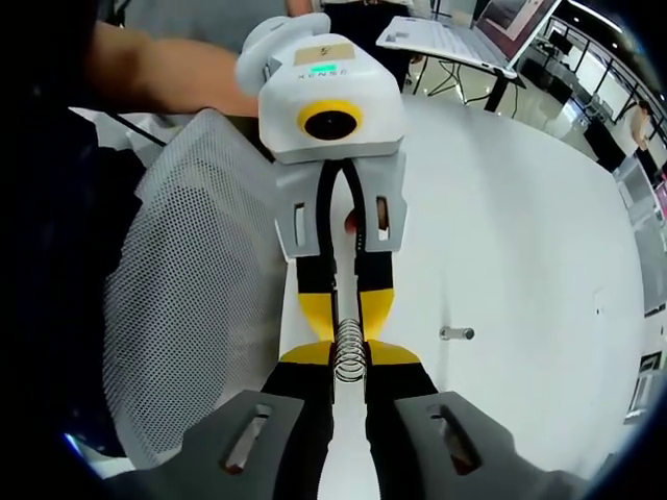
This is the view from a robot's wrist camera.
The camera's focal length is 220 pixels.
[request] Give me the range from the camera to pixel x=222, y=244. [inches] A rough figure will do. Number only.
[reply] 8
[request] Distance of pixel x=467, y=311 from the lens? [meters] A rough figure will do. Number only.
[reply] 0.23
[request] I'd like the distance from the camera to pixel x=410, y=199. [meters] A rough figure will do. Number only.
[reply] 0.29
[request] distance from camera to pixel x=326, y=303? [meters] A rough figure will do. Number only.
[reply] 0.13
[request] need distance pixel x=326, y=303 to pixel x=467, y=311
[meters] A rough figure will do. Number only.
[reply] 0.19
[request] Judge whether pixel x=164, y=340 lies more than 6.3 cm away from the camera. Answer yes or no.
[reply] yes
